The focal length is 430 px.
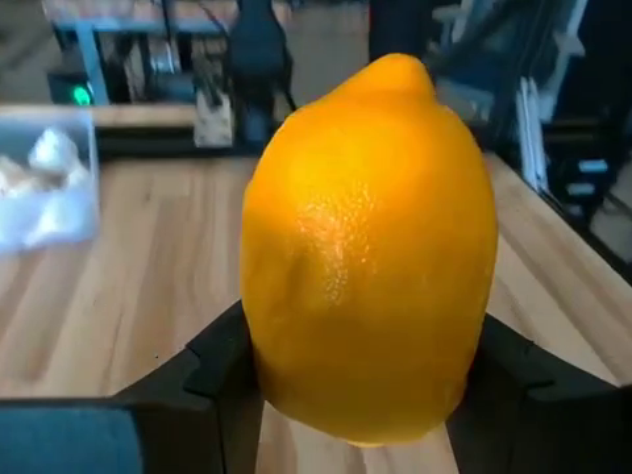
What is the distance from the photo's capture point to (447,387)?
2.95 inches

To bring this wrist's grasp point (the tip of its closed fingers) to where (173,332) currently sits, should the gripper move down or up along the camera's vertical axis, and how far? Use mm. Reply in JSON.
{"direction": "down", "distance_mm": 59}

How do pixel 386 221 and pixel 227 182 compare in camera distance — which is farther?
pixel 227 182

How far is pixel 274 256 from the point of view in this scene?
73 mm

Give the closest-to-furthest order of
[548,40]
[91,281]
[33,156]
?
[91,281] → [33,156] → [548,40]

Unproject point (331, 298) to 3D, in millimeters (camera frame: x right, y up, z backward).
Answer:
(2, -10, -69)

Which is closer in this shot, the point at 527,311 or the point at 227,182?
the point at 527,311

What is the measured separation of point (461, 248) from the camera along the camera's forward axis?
0.225ft

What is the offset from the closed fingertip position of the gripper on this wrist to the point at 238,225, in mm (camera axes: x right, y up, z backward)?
(-93, 32, -357)

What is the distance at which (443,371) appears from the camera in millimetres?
73

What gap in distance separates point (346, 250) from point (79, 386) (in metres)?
0.314

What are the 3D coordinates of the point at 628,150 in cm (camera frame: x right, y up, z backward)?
(50.2, 13.8, -68.8)

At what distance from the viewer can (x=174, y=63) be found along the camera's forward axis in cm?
251.0

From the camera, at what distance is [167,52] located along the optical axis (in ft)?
8.189

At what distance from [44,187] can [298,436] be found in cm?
37.9

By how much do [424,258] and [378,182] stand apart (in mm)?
14

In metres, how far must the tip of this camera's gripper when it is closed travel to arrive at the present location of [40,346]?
0.320

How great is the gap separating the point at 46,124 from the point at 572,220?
0.648 metres

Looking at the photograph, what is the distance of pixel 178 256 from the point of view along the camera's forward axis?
0.422 metres

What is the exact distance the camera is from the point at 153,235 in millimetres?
444

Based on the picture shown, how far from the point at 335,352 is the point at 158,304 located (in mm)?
333

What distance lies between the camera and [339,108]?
0.075m

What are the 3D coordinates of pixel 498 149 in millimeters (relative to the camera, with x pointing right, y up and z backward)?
(273, 131, -644)

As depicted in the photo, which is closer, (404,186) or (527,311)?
(404,186)

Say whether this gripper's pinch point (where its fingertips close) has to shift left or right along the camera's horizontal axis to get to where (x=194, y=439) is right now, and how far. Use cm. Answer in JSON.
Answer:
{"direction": "left", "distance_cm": 2.4}

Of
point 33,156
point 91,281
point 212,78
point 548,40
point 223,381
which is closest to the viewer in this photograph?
point 223,381
